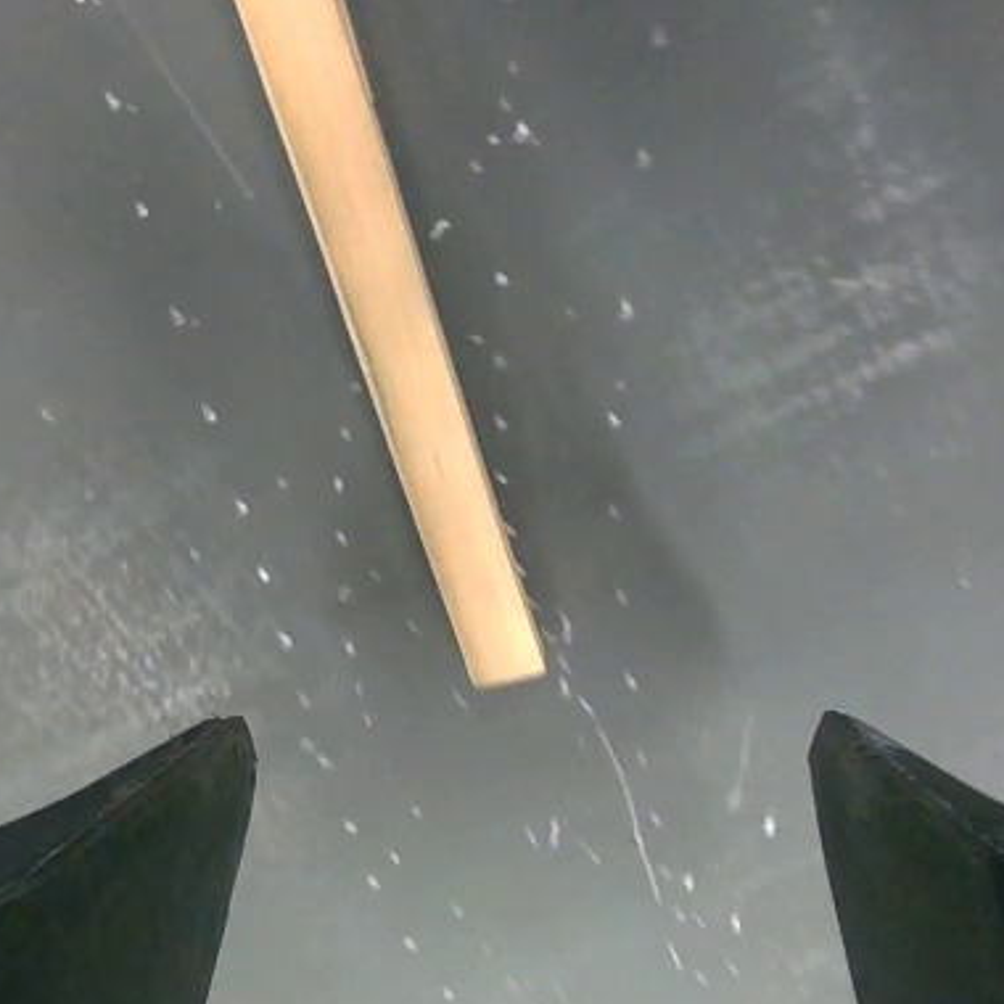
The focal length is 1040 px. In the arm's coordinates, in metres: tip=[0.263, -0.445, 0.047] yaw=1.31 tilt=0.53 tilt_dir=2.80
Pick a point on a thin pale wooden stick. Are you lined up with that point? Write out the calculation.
Thin pale wooden stick: pixel (299, 30)
Where the gripper would land: (522, 682)
Error right in the image ≈ -0.027 m
Error up in the image ≈ 0.094 m
Image right, in the arm's axes = (cos(yaw), sin(yaw)) = (cos(1.31), sin(1.31)) = (0.258, 0.966)
Image up, in the arm's axes = (-sin(yaw), cos(yaw)) = (-0.966, 0.258)
Move = error right · image right + error up · image up = -0.027 · (0.258, 0.966) + 0.094 · (-0.966, 0.258) = (-0.098, -0.002) m
New position = tip + move = (0.263, -0.445) + (-0.098, -0.002) = (0.165, -0.447) m
Distance to move = √((-0.098)² + (-0.002)²) = 0.098 m
Lined up (within 0.02 m)? 0.098 ≥ 0.02, so no
